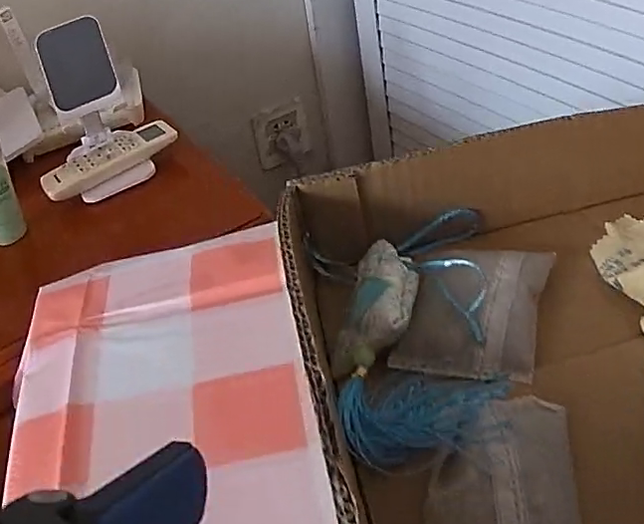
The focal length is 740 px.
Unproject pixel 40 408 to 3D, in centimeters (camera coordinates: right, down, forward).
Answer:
(-16.0, 8.0, 39.1)

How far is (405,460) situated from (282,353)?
0.379 feet

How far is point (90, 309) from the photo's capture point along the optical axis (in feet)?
1.467

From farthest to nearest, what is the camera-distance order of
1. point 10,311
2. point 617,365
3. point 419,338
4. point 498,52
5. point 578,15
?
point 498,52 → point 578,15 → point 10,311 → point 419,338 → point 617,365

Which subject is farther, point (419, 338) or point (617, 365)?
point (419, 338)

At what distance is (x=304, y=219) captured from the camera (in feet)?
1.301

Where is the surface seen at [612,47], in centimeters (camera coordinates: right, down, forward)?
(27.1, -20.7, 64.6)

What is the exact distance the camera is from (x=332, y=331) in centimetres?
37.8

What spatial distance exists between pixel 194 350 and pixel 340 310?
0.085 m

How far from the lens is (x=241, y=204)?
62.2cm

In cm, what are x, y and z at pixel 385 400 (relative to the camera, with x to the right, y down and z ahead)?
(2.7, 6.1, 32.2)

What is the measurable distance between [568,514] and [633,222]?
208mm

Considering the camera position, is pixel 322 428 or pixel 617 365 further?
pixel 617 365

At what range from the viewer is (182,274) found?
458 millimetres

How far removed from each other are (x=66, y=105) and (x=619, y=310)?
1.711ft

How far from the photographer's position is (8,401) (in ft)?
1.772

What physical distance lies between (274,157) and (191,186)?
0.448m

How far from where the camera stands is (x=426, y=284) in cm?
36.9

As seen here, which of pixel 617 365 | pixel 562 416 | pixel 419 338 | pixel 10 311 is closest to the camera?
pixel 562 416

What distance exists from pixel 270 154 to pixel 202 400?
753 millimetres

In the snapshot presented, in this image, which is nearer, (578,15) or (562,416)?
(562,416)

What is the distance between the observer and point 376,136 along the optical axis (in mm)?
1129

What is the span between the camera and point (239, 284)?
0.442 meters
